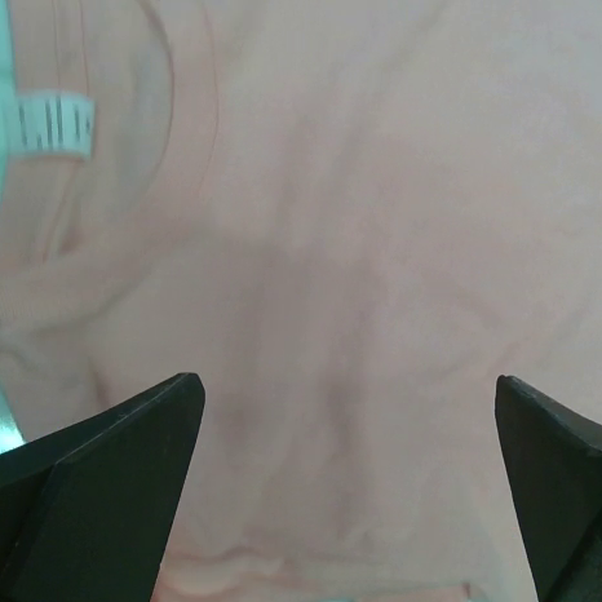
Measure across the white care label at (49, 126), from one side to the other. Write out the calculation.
Actual size ≈ 2.8 cm
Edge pixels: (48, 155), (51, 91)
Apparent size = √((51 − 48)² + (155 − 91)²) = 64 px
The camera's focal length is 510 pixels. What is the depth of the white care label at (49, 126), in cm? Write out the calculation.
Depth = focal length × actual size / apparent size = 510 × 2.8 / 64 = 22.3 cm
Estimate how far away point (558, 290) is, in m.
0.30
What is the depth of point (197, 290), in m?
0.23
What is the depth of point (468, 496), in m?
0.27
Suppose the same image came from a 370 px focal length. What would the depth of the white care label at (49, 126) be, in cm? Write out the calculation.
Depth = focal length × actual size / apparent size = 370 × 2.8 / 64 = 16.2 cm
